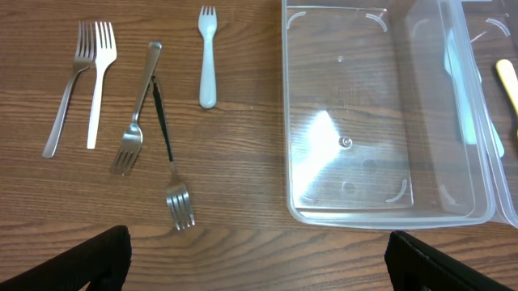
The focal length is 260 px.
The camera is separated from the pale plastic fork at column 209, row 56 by 36cm.
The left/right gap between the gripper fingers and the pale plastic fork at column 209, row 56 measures 7cm to the left.
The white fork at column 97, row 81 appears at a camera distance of 34cm.
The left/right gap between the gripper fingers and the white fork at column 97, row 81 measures 21cm to the left.
